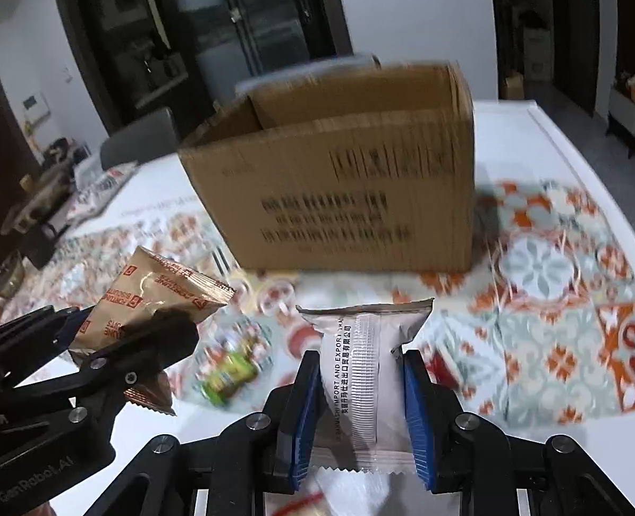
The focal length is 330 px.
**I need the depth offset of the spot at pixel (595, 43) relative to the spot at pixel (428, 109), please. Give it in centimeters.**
The spot at pixel (595, 43) sits 107.5 centimetres further back.

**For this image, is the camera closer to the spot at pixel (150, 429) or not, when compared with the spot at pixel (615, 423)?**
no

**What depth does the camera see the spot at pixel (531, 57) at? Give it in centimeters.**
Looks like 228.1 centimetres.

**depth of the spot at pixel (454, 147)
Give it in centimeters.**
18.2 centimetres or so.

